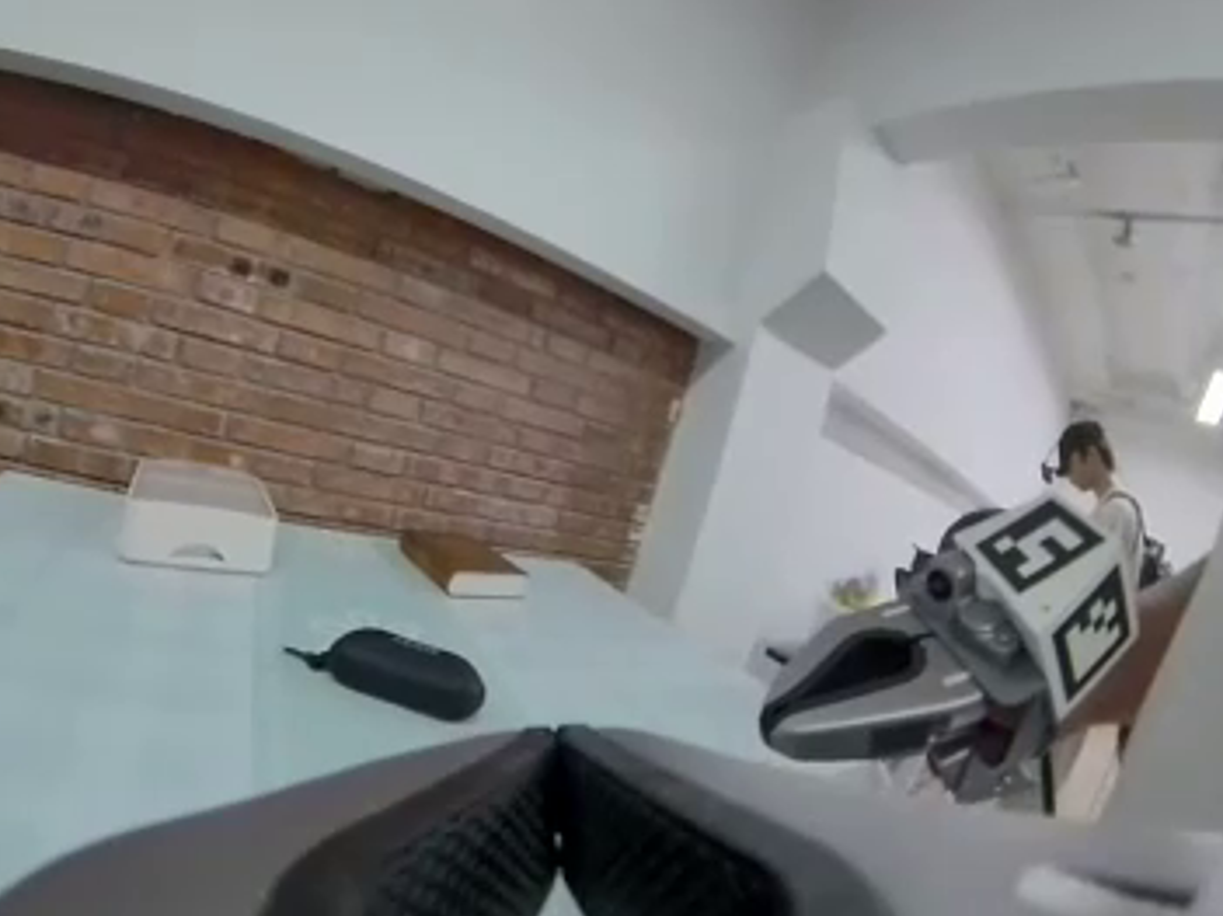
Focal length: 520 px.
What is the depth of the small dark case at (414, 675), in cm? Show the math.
Real size ≈ 16.1 cm
Endpoints: (328, 647), (484, 698)
Size in pixels = √((484 − 328)² + (698 − 647)²) = 164 px
Depth = focal length × real size / size in pixels = 520 × 16.1 / 164 = 51.0 cm
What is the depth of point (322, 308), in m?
0.939
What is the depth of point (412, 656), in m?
0.501
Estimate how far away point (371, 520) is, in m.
1.074
